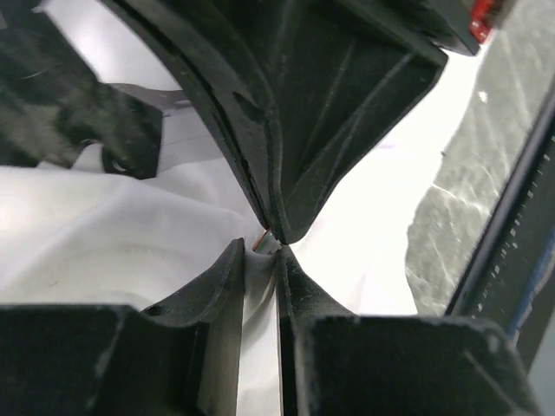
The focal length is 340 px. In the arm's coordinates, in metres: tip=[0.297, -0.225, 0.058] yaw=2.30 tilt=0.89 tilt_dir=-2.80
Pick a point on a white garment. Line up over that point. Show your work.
White garment: pixel (88, 236)
Where the gripper would land: (262, 250)
Offset right in the picture ≈ -0.070 m
Offset up in the picture ≈ 0.007 m
Picture right, in the arm's axes = (cos(yaw), sin(yaw)) = (cos(2.30), sin(2.30)) = (-0.666, 0.746)
Picture up, in the arm's axes = (-sin(yaw), cos(yaw)) = (-0.746, -0.666)
Move = offset right · picture right + offset up · picture up = -0.070 · (-0.666, 0.746) + 0.007 · (-0.746, -0.666) = (0.041, -0.057) m
New position = tip + move = (0.297, -0.225) + (0.041, -0.057) = (0.338, -0.282) m
Length of the move = √(0.041² + (-0.057)²) = 0.070 m
Lined up already (within 0.02 m)? 0.070 ≥ 0.02, so no
